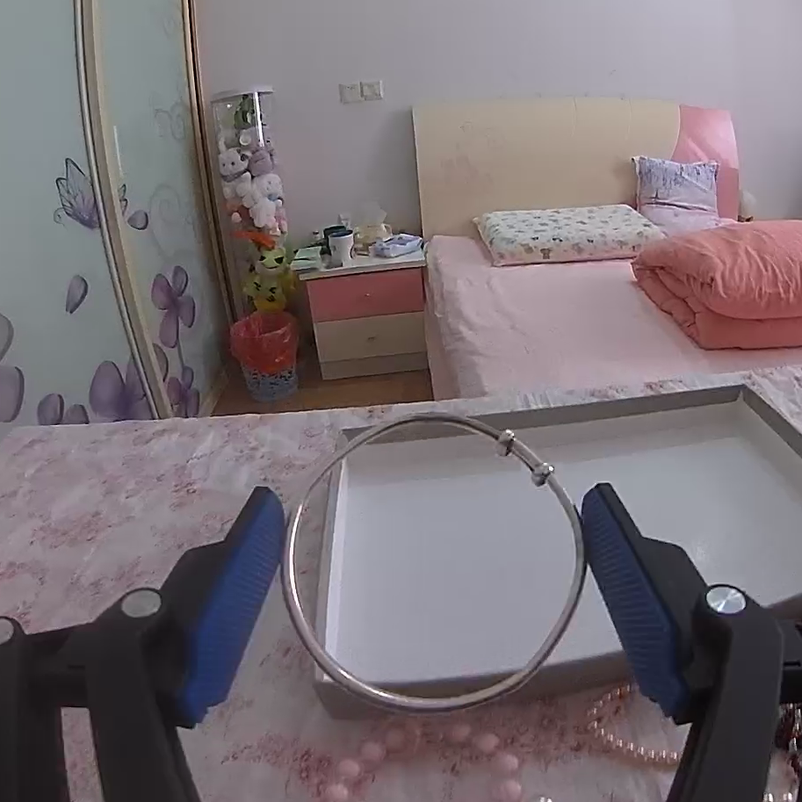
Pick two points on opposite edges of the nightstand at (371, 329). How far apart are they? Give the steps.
Actual span ≈ 46.2 cm
Edge pixels: (361, 258), (378, 373)
Span in pixels = √((378 − 361)² + (373 − 258)²) = 116 px
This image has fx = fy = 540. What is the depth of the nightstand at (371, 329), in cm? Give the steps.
Distance from the camera = focal length × actual span ÷ span in pixels = 540 × 46.2 ÷ 116 = 215.1 cm
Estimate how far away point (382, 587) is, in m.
0.288
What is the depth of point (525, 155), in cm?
210.2
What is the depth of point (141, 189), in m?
1.484
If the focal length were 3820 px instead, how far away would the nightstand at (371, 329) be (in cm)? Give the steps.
Distance from the camera = focal length × actual span ÷ span in pixels = 3820 × 46.2 ÷ 116 = 1521.4 cm
